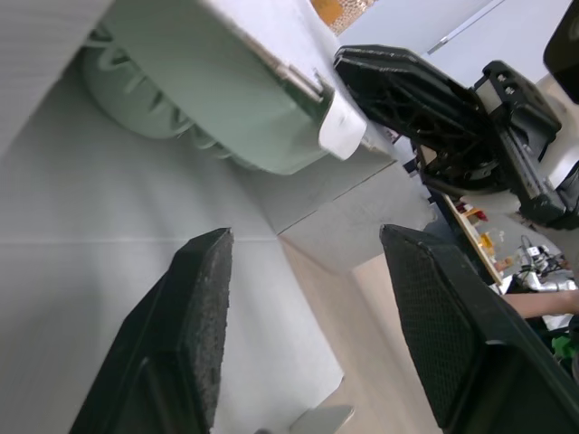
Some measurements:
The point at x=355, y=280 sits 11.0 inches from the camera.
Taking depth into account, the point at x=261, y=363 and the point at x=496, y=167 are 5.4 inches apart.
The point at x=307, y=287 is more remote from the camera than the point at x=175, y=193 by 2.2 inches.
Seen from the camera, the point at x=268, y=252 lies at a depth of 7.6 inches.
